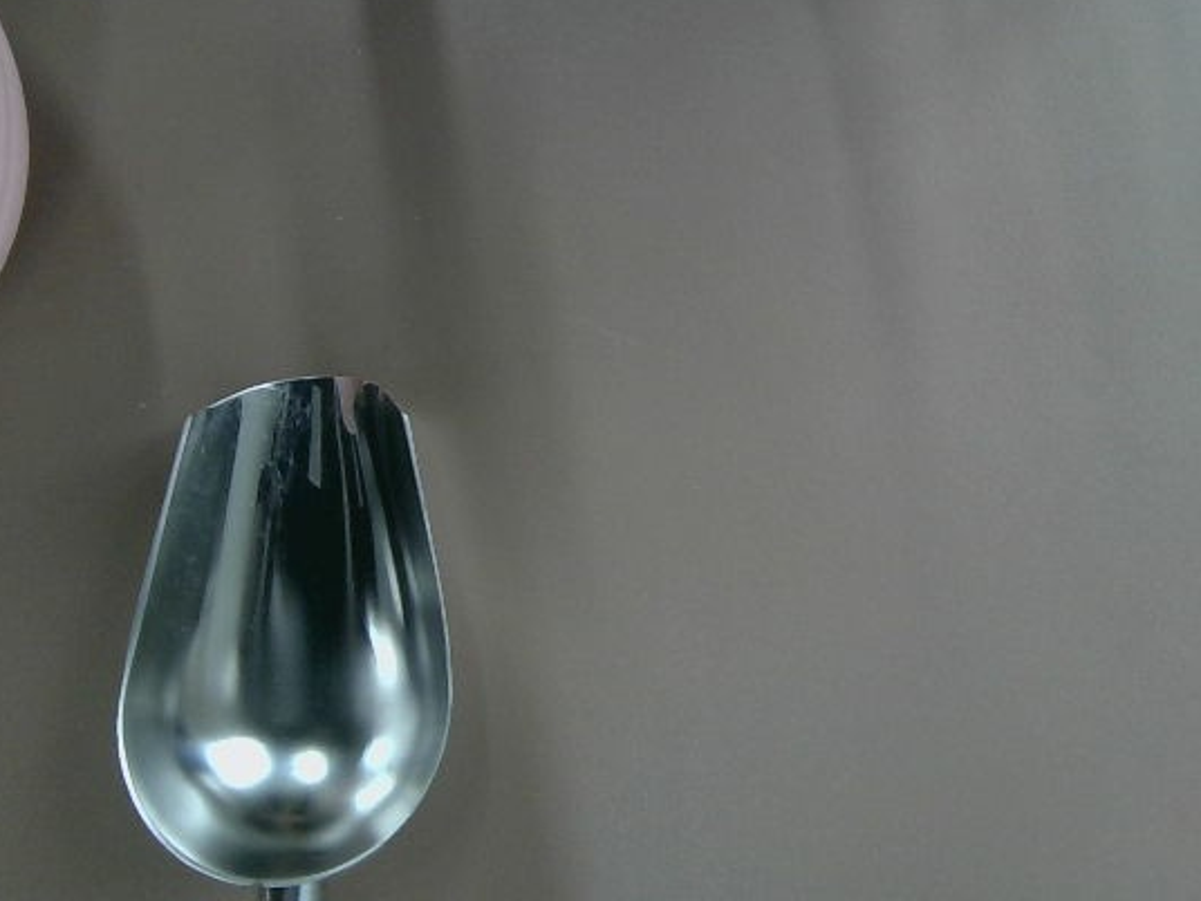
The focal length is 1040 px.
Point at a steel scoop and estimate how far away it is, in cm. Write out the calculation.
Position in the image: (285, 704)
Edges: (131, 639), (447, 639)
Apparent size = 447 - 131 = 316 px
Physical size: about 9.4 cm
Distance from the camera = focal length * physical size / apparent size = 1040 * 9.4 / 316 = 30.9 cm
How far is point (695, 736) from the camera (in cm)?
34.8
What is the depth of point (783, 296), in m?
0.35
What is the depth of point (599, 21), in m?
0.35
